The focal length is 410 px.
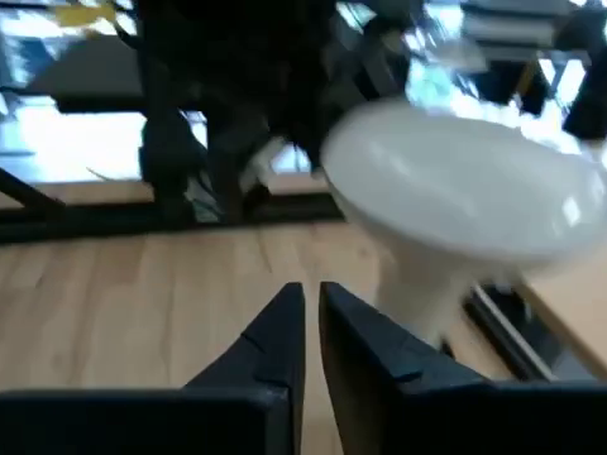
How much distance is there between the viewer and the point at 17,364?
1.329 feet

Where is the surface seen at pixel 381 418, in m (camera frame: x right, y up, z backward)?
(0.012, -0.029, -0.062)

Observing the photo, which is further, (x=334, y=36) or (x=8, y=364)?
(x=8, y=364)

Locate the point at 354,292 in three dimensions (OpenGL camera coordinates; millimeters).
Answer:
(66, -86, -546)

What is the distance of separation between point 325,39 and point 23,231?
551 mm

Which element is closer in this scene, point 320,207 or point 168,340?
point 168,340

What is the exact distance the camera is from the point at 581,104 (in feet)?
3.830

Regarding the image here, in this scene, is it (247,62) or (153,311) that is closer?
(247,62)

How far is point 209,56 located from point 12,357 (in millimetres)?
391

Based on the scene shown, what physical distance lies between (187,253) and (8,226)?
0.884 feet

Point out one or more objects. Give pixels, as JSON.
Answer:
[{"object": "lightbulb", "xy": [471, 201]}]

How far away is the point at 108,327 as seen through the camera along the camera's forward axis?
1.495ft

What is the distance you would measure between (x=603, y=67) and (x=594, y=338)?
0.907m

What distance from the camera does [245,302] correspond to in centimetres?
51.1

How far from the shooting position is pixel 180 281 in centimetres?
53.2

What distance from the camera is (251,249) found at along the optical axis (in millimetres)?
599

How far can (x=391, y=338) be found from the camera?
0.074 meters

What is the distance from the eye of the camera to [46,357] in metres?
0.416
